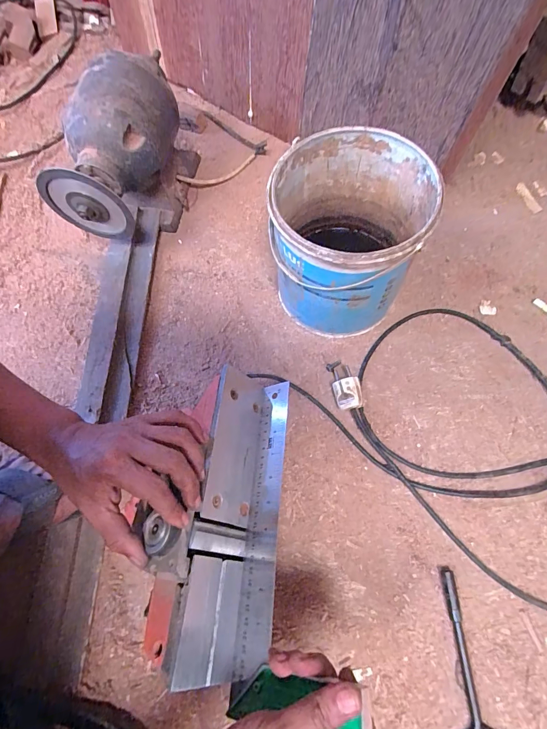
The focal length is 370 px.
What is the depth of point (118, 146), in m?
0.487
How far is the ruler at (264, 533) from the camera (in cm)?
37.0
